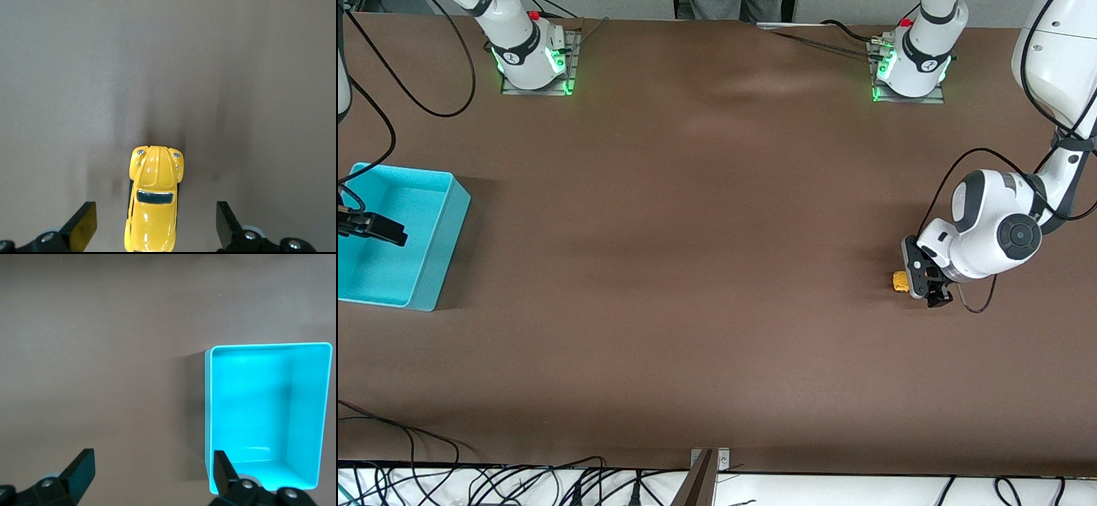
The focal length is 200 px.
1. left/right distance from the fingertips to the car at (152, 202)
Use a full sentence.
I need to move sideways to line up with the car at (152, 202), and the move is 0.3cm left.
